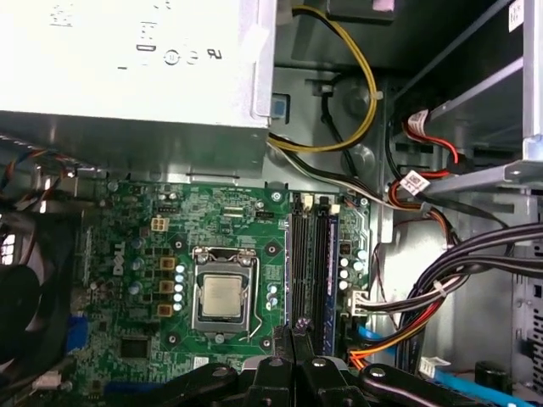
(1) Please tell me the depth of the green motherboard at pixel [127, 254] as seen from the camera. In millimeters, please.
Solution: 268 mm
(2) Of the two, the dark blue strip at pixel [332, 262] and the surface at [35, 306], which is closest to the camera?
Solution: the surface at [35, 306]
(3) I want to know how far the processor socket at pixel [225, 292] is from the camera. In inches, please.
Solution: 10.4 in
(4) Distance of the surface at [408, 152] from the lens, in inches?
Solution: 11.4 in
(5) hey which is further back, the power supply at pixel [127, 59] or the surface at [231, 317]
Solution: the surface at [231, 317]
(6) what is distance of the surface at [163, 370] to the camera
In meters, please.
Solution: 0.264 m
